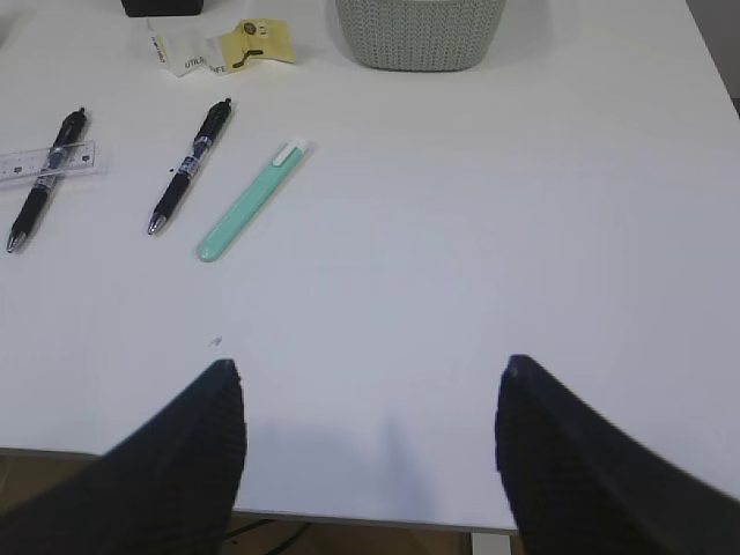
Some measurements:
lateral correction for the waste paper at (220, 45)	left by 12 centimetres
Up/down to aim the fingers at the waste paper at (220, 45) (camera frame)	up
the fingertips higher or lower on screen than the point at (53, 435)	higher
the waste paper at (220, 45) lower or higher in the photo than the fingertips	higher
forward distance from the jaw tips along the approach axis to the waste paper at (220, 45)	43 centimetres
